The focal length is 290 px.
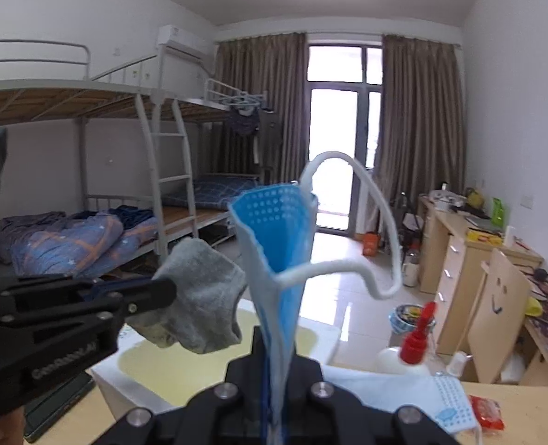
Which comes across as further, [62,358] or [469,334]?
[469,334]

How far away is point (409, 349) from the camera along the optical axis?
0.227m

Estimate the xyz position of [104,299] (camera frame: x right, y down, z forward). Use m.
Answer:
(-0.091, 0.039, 0.129)

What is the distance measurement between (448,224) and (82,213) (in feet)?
8.934

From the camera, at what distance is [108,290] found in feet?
0.475

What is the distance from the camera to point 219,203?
2.952 metres

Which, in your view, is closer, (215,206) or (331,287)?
(331,287)

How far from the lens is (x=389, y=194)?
122.46 inches

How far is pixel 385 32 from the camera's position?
2.800 m

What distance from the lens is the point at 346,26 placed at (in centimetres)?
294.7

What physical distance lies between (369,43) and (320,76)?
0.818 m

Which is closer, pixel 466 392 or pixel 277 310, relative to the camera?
pixel 277 310

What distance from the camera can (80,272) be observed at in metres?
1.127

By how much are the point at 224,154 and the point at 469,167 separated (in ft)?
10.259

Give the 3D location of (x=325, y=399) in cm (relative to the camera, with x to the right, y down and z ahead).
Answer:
(1.5, 4.9, 6.7)

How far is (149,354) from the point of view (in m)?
0.232

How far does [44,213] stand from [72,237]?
106.9 centimetres

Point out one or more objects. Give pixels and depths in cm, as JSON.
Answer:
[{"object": "blue mask", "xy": [272, 243], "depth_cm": 8.5}]
